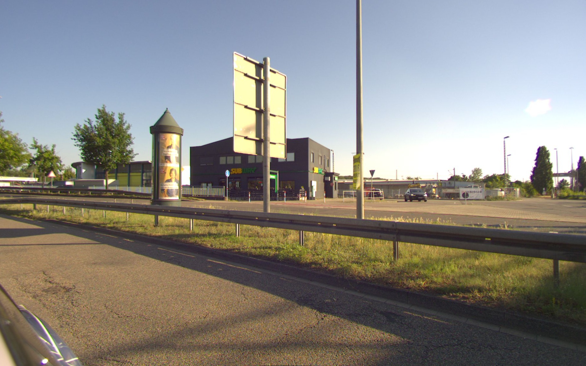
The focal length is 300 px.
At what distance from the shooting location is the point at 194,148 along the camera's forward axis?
43.2m

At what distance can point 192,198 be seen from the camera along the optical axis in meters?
32.0

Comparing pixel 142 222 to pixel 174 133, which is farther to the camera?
pixel 174 133

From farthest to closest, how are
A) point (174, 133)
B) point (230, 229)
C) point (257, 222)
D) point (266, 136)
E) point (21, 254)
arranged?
1. point (174, 133)
2. point (266, 136)
3. point (230, 229)
4. point (21, 254)
5. point (257, 222)

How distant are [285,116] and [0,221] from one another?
536 inches

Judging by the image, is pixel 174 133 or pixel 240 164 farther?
pixel 240 164

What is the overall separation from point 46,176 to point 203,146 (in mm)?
21043

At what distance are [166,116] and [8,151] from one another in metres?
19.0

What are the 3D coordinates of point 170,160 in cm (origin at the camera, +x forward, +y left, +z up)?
(1610, 622, 110)

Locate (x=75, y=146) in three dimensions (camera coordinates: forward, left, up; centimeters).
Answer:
(3359, 2354, 384)

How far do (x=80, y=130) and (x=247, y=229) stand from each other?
32499 mm

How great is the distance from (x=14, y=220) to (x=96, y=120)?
78.8 ft

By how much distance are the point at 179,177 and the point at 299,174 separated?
71.2 feet

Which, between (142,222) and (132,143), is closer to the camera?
(142,222)

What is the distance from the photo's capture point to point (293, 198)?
34.1m

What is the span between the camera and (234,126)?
9228 mm

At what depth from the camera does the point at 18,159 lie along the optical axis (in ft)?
89.2

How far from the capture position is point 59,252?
278 inches

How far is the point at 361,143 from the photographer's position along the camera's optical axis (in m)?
7.94

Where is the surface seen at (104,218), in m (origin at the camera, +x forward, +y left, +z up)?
(12.39, 7.50, -1.44)

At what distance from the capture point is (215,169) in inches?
1640

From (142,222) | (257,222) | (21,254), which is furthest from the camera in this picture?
(142,222)

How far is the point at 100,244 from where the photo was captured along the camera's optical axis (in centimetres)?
797
